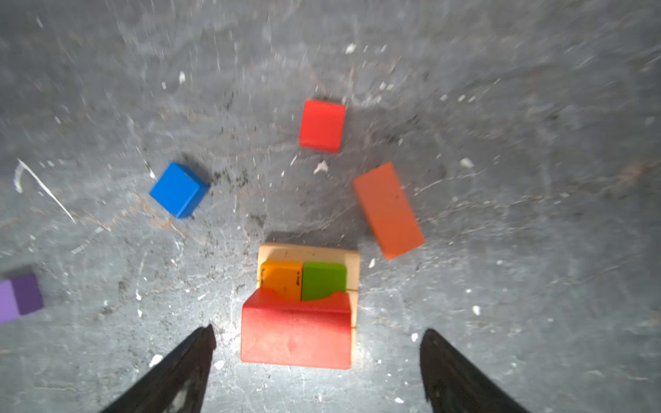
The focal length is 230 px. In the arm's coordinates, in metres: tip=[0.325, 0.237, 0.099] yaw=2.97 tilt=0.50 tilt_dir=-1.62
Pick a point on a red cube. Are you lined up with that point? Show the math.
Red cube: at (322, 124)
Going straight down, the gripper lands at: (316, 314)
Error right in the image ≈ 0.001 m
Error up in the image ≈ 0.110 m
Image right, in the arm's axes = (cos(yaw), sin(yaw)) = (cos(2.97), sin(2.97)) = (-0.985, 0.171)
Image up, in the arm's axes = (-sin(yaw), cos(yaw)) = (-0.171, -0.985)
Move = error right · image right + error up · image up = 0.001 · (-0.985, 0.171) + 0.110 · (-0.171, -0.985) = (-0.020, -0.108) m
New position = tip + move = (0.325, 0.237) + (-0.020, -0.108) = (0.305, 0.129) m
Distance to move = √((-0.020)² + (-0.108)²) = 0.110 m
Lined up (within 0.02 m)? 0.110 ≥ 0.02, so no
